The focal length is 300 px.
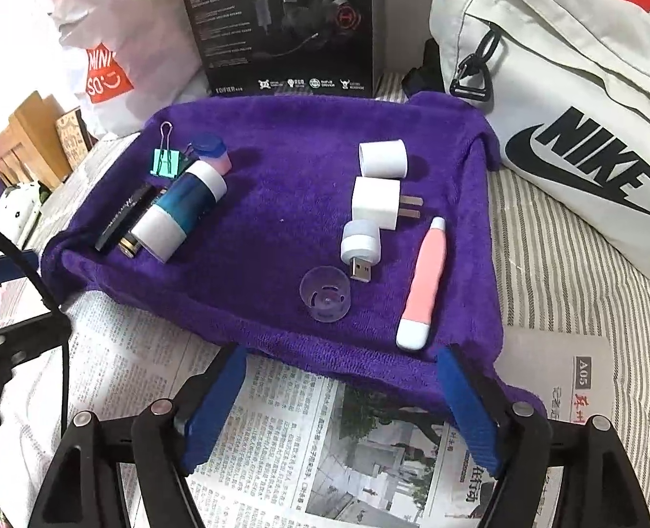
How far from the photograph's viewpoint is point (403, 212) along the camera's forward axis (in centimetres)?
19.0

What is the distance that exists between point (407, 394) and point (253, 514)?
108 mm

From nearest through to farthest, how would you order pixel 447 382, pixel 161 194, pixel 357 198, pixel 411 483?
pixel 447 382, pixel 411 483, pixel 357 198, pixel 161 194

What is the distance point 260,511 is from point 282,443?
0.044m

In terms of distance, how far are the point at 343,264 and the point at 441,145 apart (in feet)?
0.425

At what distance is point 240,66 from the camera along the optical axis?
289 mm

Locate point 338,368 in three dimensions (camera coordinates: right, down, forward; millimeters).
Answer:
(6, 46, 126)

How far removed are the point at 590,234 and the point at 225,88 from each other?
1.410 ft

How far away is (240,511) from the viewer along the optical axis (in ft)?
0.384

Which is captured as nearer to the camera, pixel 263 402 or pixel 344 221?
pixel 263 402

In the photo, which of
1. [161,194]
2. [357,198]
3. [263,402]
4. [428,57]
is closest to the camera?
[263,402]

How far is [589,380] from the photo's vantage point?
118mm

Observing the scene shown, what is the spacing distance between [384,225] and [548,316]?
0.126 metres

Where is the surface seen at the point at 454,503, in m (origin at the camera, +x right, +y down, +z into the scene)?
(0.065, 0.125, 0.107)

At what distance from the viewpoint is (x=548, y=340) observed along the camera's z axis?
0.141 metres

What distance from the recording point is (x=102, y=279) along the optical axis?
16.7cm

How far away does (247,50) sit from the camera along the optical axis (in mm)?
269

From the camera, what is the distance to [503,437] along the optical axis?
5.8 centimetres

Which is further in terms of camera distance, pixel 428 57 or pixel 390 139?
pixel 428 57

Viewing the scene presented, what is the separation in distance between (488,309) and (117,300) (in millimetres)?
246

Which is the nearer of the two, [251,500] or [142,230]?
[251,500]

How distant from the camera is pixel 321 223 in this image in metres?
0.203

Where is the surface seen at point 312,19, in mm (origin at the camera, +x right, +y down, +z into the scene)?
(-17, -244, 226)
